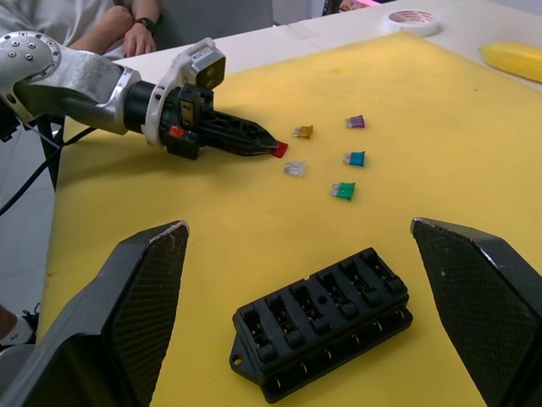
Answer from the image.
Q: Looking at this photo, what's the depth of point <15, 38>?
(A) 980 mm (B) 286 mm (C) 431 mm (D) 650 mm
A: B
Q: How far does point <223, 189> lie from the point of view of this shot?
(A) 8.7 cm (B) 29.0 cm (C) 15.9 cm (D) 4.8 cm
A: B
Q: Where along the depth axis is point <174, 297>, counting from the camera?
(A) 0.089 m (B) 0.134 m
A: A
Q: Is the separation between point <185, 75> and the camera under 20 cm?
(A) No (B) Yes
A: A
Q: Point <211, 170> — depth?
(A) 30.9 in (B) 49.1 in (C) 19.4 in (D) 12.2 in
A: D
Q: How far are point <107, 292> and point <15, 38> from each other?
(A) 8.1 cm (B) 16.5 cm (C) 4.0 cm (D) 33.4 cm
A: D
